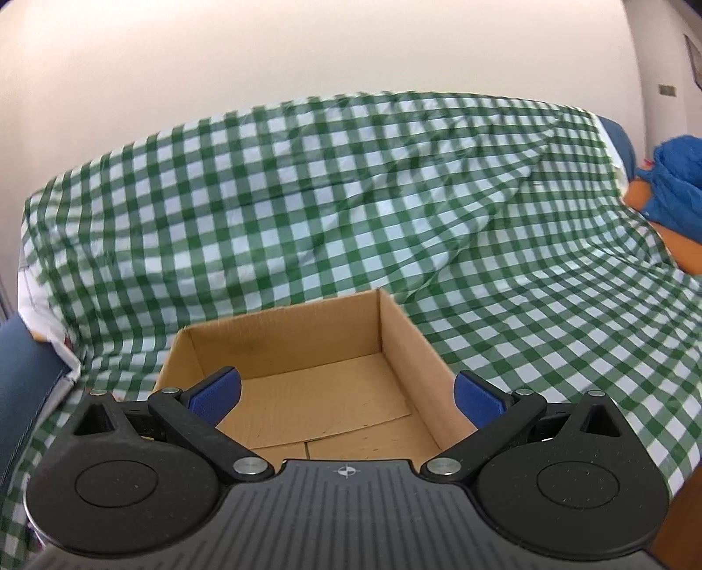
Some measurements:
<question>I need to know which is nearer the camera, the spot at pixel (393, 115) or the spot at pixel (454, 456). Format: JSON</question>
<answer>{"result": "spot at pixel (454, 456)"}</answer>
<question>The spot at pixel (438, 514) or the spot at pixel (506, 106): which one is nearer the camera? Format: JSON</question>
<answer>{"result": "spot at pixel (438, 514)"}</answer>
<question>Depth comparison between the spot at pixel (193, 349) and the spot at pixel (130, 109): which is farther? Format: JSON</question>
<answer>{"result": "spot at pixel (130, 109)"}</answer>
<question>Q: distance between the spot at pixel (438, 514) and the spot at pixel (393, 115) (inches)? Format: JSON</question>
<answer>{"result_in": 29.7}</answer>
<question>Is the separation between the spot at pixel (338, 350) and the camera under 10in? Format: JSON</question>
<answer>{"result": false}</answer>
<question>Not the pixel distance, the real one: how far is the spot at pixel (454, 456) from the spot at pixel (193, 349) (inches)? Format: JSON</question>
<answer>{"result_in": 16.5}</answer>
